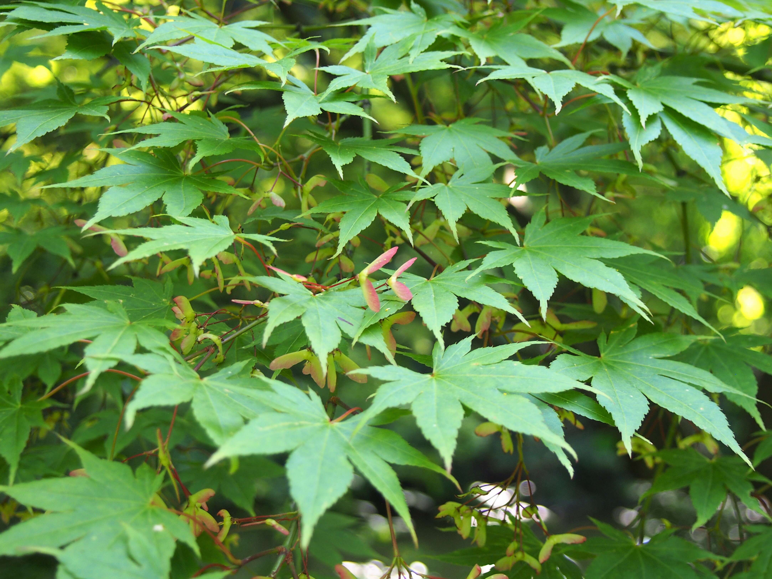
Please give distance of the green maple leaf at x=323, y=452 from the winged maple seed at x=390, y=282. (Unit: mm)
59
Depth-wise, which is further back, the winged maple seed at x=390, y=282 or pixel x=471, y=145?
pixel x=471, y=145
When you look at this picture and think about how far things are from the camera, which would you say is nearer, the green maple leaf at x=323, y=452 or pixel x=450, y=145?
green maple leaf at x=323, y=452
